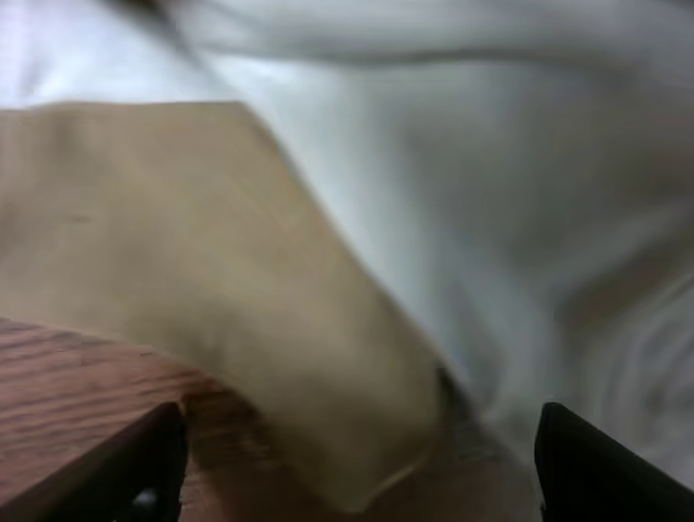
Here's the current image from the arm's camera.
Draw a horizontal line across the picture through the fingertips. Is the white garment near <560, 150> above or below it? above
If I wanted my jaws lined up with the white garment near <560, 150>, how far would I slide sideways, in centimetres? right 4.3
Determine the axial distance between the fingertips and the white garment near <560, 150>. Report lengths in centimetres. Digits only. 3.2
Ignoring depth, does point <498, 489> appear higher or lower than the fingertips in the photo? lower
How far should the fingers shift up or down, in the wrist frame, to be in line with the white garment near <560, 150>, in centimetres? up 4.8
